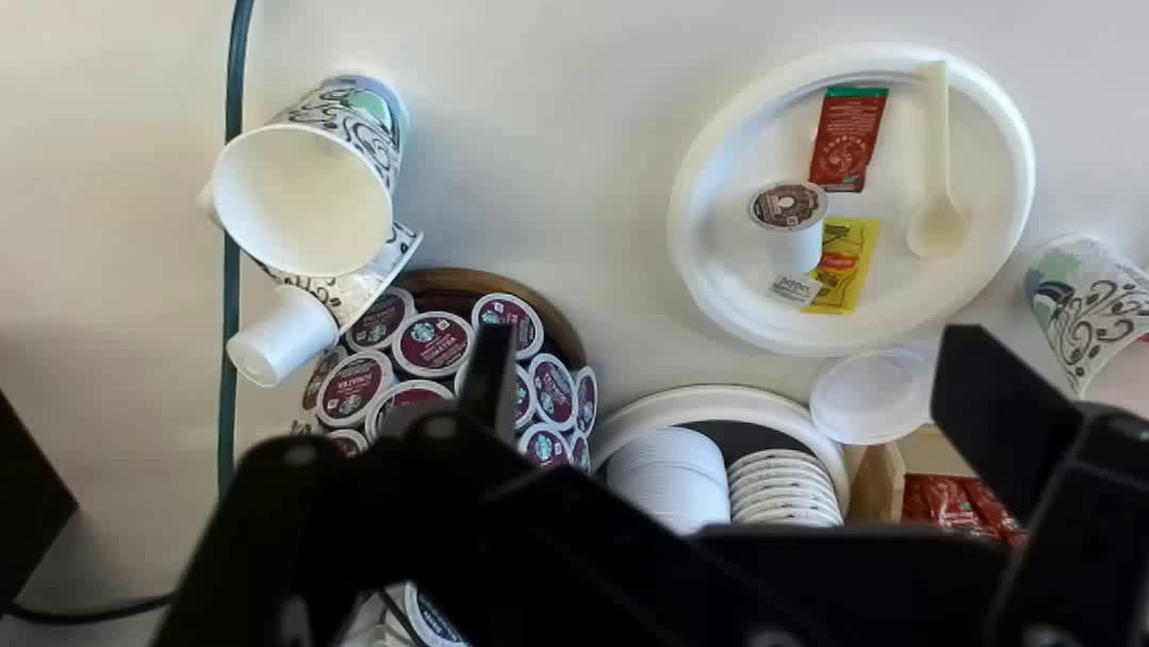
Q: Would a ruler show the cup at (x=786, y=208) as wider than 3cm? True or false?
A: true
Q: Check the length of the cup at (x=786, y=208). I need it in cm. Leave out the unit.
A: 6.2
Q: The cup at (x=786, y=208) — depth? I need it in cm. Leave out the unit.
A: 48.0
